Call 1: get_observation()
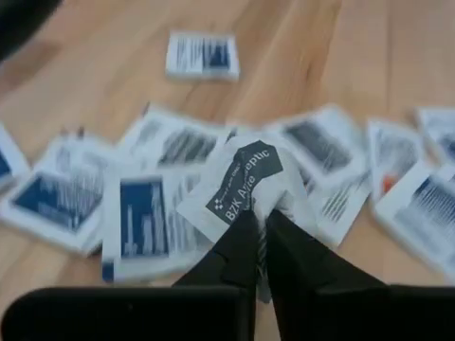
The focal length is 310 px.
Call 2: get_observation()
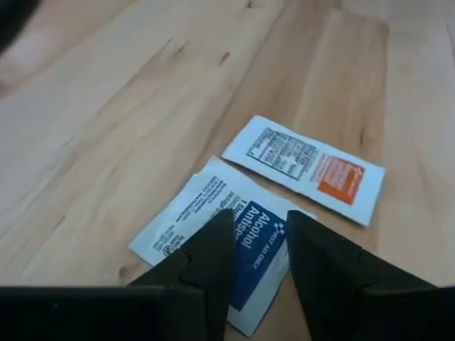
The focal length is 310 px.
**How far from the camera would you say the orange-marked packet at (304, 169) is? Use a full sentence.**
The depth at the orange-marked packet at (304, 169) is 5.0 in.

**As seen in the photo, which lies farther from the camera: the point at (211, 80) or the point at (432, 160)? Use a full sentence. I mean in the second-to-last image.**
Between the point at (211, 80) and the point at (432, 160), the object deeper in the scene is the point at (211, 80).

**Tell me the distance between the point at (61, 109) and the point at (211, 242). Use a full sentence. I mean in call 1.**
The Euclidean distance from the point at (61, 109) to the point at (211, 242) measures 4.7 in.

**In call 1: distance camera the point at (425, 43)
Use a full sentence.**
The camera sees the point at (425, 43) at a depth of 9.4 in.

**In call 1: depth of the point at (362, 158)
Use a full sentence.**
The distance between the camera and the point at (362, 158) comes out to 6.2 in.

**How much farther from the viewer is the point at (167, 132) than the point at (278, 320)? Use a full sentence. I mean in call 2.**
From the camera, the point at (167, 132) is more distant than the point at (278, 320) by 1.6 in.

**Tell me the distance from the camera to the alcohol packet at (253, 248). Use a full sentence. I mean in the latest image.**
Looking through the camera, the alcohol packet at (253, 248) is about 4.2 in away.

